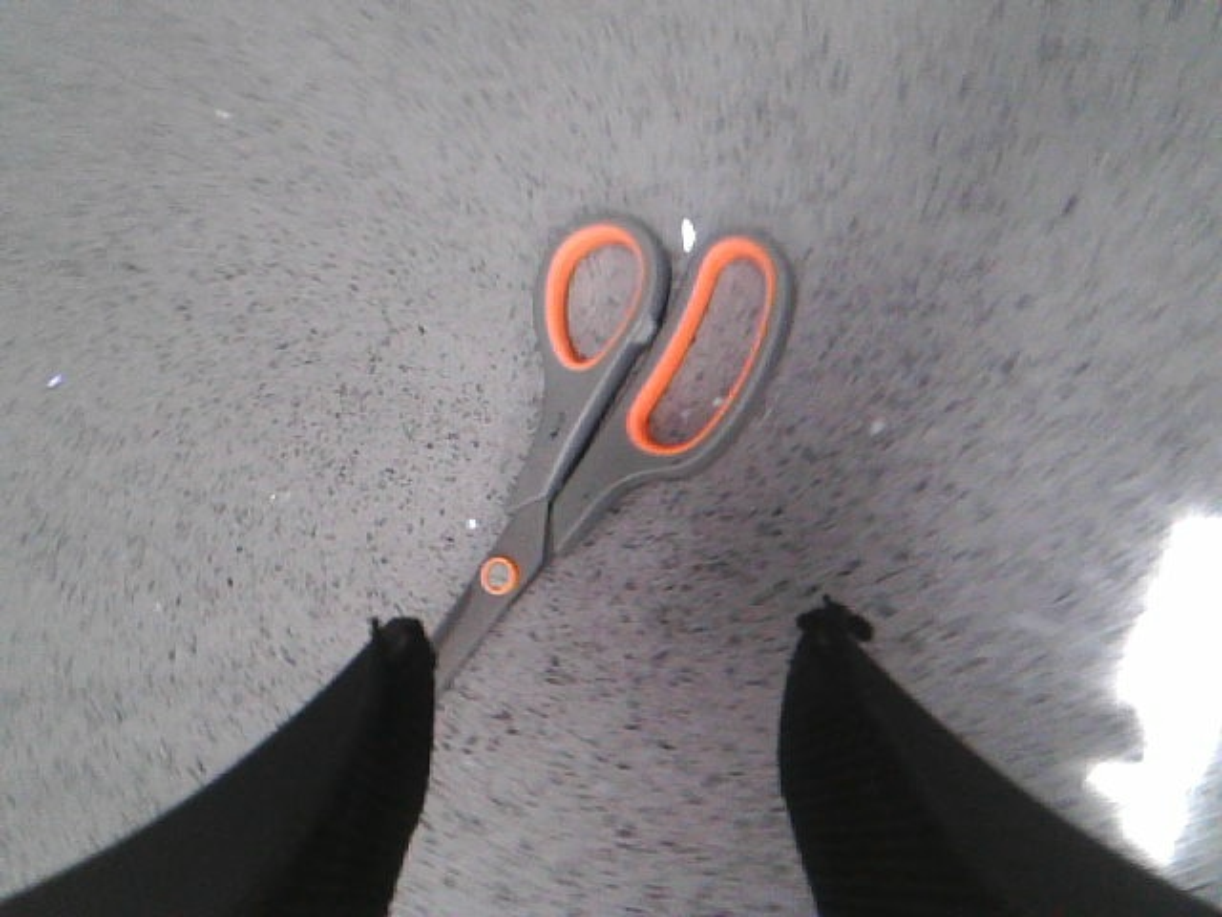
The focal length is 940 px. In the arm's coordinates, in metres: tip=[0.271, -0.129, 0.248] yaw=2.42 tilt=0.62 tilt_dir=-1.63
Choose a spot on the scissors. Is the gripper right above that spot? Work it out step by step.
Scissors: pixel (596, 447)
Spot straight below the gripper: (808, 615)
Error right in the picture ≈ -0.058 m
Error up in the picture ≈ 0.043 m
Picture right, in the arm's axes = (cos(yaw), sin(yaw)) = (cos(2.42), sin(2.42)) = (-0.751, 0.661)
Picture up, in the arm's axes = (-sin(yaw), cos(yaw)) = (-0.661, -0.751)
Move = error right × picture right + error up × picture up = -0.058 × (-0.751, 0.661) + 0.043 × (-0.661, -0.751) = (0.015, -0.071) m
Target = tip + move = (0.271, -0.129) + (0.015, -0.071) = (0.286, -0.200) m
Length of the move = √(0.015² + (-0.071)²) = 0.073 m
Lined up (within 0.02 m)? 0.073 ≥ 0.02, so no
